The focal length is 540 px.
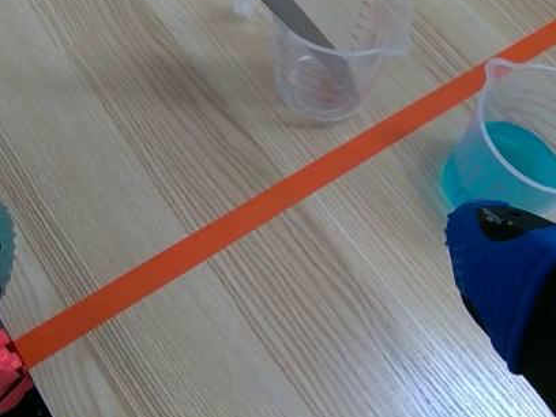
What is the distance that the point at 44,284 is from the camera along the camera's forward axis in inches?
13.04

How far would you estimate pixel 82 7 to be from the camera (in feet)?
1.396

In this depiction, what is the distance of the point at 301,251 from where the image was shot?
35.9 centimetres

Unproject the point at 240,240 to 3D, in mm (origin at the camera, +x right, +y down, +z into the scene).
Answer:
(-25, 21, 358)

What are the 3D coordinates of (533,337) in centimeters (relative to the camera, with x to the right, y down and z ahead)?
(4.4, 2.2, 9.0)

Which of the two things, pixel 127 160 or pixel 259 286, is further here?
pixel 127 160

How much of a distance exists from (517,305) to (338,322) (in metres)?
0.255

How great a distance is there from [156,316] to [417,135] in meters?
0.234

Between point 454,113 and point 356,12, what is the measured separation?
112 mm

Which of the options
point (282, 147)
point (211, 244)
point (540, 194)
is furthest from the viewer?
point (282, 147)

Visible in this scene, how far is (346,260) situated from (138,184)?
0.151m

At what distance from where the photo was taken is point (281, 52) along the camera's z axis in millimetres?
352

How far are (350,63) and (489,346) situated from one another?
7.99 inches

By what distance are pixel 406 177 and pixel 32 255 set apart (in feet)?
0.860

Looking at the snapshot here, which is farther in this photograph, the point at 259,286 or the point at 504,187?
the point at 259,286

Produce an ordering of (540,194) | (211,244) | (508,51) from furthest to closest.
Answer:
(508,51) → (211,244) → (540,194)

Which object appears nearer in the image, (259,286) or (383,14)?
(259,286)

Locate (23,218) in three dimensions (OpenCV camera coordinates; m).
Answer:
(-0.166, 0.007, 0.347)

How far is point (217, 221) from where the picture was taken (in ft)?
1.187

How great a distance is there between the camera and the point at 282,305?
34.2cm

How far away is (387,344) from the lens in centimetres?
33.9

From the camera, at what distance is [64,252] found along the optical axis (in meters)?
0.341

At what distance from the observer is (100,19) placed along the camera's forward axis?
16.65 inches
